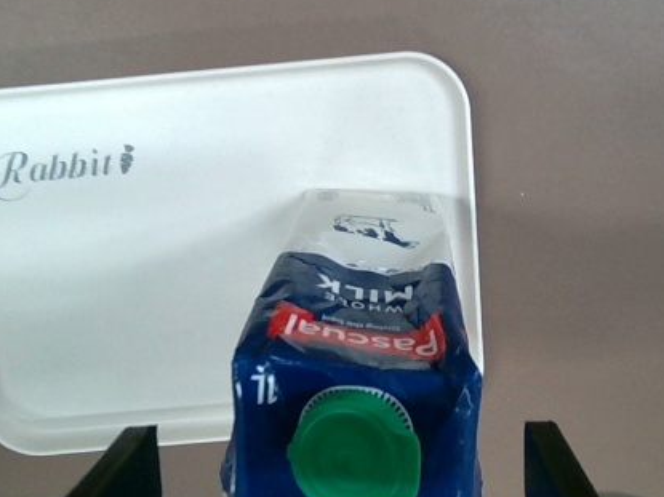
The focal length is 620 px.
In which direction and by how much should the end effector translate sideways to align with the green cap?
0.4 cm right

